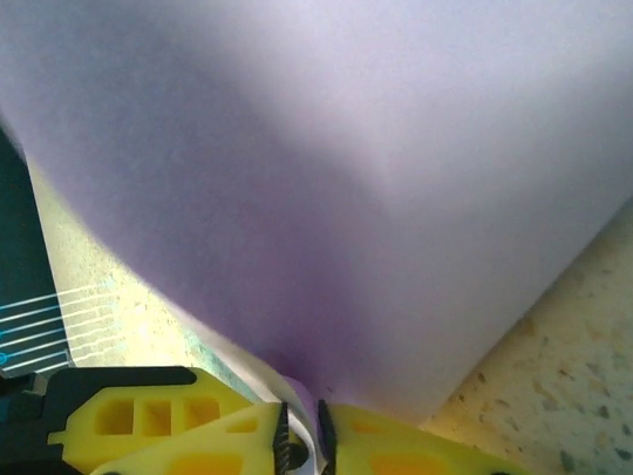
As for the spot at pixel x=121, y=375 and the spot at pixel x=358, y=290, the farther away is the spot at pixel x=121, y=375.
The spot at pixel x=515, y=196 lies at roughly 61 mm from the camera.
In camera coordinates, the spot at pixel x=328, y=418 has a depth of 79 mm.
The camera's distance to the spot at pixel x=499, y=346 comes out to 75 mm.
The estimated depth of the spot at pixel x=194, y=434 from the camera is 73 mm.
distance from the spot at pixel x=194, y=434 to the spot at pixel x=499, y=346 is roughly 52 mm
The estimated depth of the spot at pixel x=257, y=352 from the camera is 102 mm.
